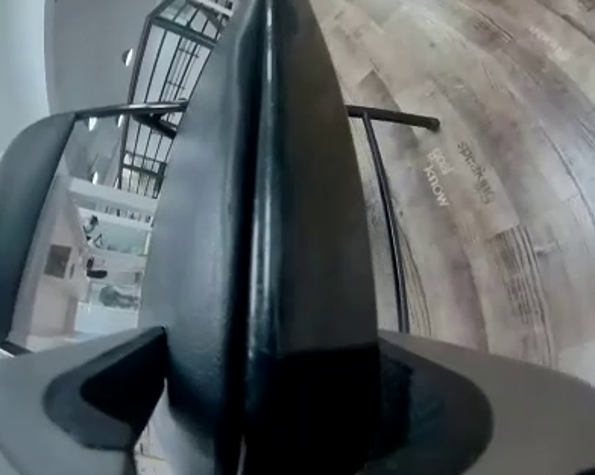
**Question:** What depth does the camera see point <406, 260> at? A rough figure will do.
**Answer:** 455 millimeters.

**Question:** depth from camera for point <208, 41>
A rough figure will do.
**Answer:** 1886 millimeters.

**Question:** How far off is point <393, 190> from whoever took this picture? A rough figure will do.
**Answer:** 495 millimeters.

